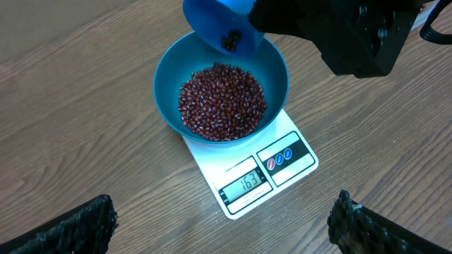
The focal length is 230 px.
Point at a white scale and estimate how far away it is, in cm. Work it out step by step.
Pixel: (251, 168)
Opposite edges: (206, 180), (297, 128)
Apparent size = sqrt((297 - 206)^2 + (180 - 128)^2) = 105 px
Physical size: about 15.2 cm
Depth = focal length * physical size / apparent size = 230 * 15.2 / 105 = 33.3 cm
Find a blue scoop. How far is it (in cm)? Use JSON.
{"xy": [215, 17], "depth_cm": 23.2}
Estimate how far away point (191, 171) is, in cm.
34.5
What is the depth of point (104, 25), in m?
0.461
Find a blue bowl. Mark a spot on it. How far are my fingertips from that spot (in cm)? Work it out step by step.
Where the fingertips would meet: pixel (224, 208), depth: about 9.5 cm
Blue bowl: pixel (191, 56), depth: about 32.7 cm
Ahead = object depth - fingertip depth = 32.7 - 9.5 = 23.2 cm
Right of the fingertips: about -5.0 cm
Down from the fingertips: about -13.6 cm
Straight-line distance = sqrt(ahead^2 + right^2 + down^2) = sqrt(23.2^2 + (-5.0)^2 + (-13.6)^2) = 27.4 cm
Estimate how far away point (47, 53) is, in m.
0.443
